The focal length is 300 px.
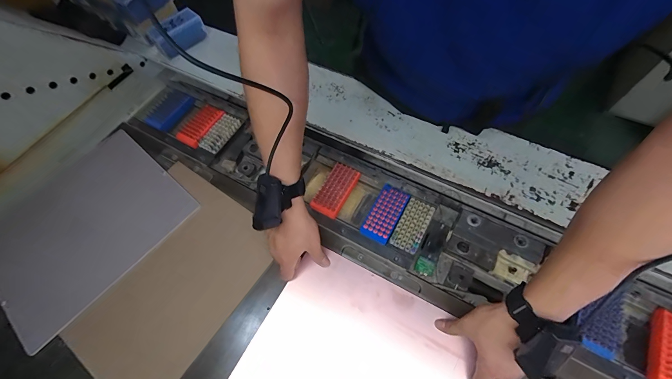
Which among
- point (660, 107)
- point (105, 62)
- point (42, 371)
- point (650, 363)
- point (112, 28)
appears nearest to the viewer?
point (650, 363)

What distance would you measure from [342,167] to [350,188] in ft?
0.15

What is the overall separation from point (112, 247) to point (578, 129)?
2.04 meters

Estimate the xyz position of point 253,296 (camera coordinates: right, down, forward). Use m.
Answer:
(-0.145, 0.187, 0.530)

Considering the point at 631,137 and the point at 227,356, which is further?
the point at 631,137

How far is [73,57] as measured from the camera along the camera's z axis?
65.5 cm

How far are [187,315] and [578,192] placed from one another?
2.369ft

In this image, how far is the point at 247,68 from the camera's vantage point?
373 mm

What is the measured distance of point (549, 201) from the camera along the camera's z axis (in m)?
0.52

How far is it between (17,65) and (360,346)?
823mm

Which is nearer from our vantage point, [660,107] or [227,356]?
[227,356]

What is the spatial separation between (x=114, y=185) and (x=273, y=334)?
60.1 cm

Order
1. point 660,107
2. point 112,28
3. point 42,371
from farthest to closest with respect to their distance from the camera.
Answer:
point 660,107 → point 112,28 → point 42,371

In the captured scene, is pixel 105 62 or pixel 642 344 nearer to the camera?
pixel 642 344

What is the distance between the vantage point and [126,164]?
779mm

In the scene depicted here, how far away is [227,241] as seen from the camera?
59.5 centimetres

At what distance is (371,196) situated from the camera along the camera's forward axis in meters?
0.64

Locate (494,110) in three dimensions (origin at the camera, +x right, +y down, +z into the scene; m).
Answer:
(0.242, -0.121, 0.458)

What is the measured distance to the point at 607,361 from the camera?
1.486 feet

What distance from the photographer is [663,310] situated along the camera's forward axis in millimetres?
476

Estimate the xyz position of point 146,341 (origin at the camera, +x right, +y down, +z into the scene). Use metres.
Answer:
(-0.314, 0.252, 0.499)

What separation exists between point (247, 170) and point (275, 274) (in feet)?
0.79

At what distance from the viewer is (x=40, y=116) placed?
65.0 centimetres
